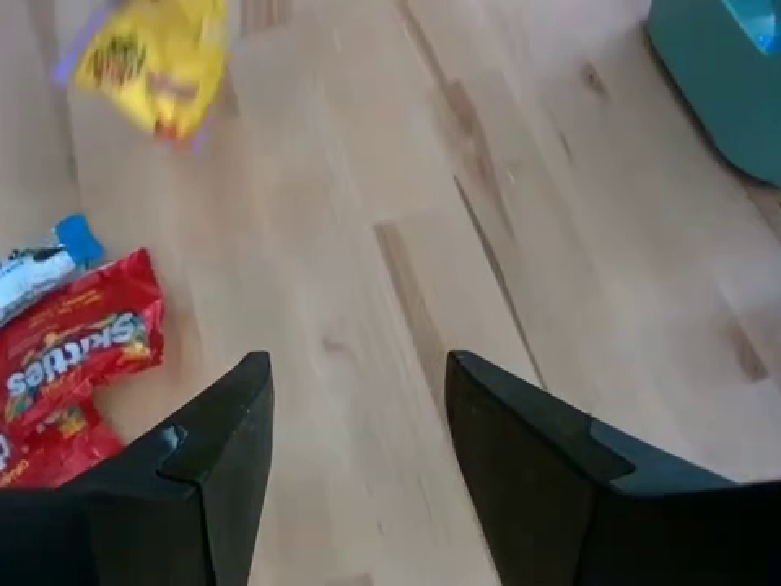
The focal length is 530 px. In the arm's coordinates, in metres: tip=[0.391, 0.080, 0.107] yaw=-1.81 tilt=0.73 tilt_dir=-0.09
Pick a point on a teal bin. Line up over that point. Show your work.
Teal bin: pixel (750, 51)
Going straight down, the gripper lands at: (386, 435)
Error right in the image ≈ 0.143 m
Error up in the image ≈ 0.135 m
Image right, in the arm's axes = (cos(yaw), sin(yaw)) = (cos(-1.81), sin(-1.81)) = (-0.237, -0.972)
Image up, in the arm's axes = (-sin(yaw), cos(yaw)) = (0.972, -0.237)
Move = error right × image right + error up × image up = 0.143 × (-0.237, -0.972) + 0.135 × (0.972, -0.237) = (0.097, -0.171) m
Goal = tip + move = (0.391, 0.080) + (0.097, -0.171) = (0.488, -0.091) m
Length of the move = √(0.097² + (-0.171)²) = 0.197 m
Lined up already (within 0.02 m)? 0.197 ≥ 0.02, so no
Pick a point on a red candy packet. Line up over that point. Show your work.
Red candy packet: pixel (85, 339)
Going straight down, the gripper lands at: (386, 435)
Error right in the image ≈ -0.119 m
Error up in the image ≈ 0.037 m
Image right, in the arm's axes = (cos(yaw), sin(yaw)) = (cos(-1.81), sin(-1.81)) = (-0.237, -0.972)
Image up, in the arm's axes = (-sin(yaw), cos(yaw)) = (0.972, -0.237)
Move = error right × image right + error up × image up = -0.119 × (-0.237, -0.972) + 0.037 × (0.972, -0.237) = (0.064, 0.107) m
Goal = tip + move = (0.391, 0.080) + (0.064, 0.107) = (0.455, 0.187) m
Length of the move = √(0.064² + 0.107²) = 0.125 m
Lined up already (within 0.02 m)? 0.125 ≥ 0.02, so no
